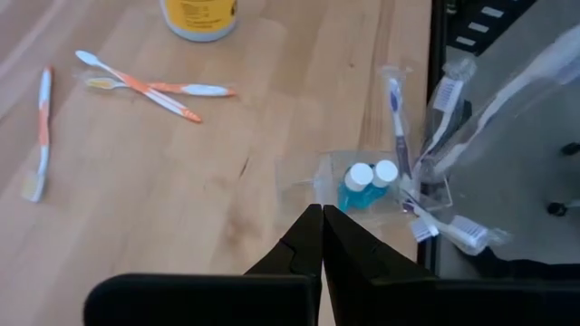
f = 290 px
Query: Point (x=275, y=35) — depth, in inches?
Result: 17.8 inches.
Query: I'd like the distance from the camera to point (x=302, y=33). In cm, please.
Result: 46.2 centimetres.
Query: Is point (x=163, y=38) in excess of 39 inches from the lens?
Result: No.
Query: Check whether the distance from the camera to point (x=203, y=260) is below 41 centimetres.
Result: Yes.
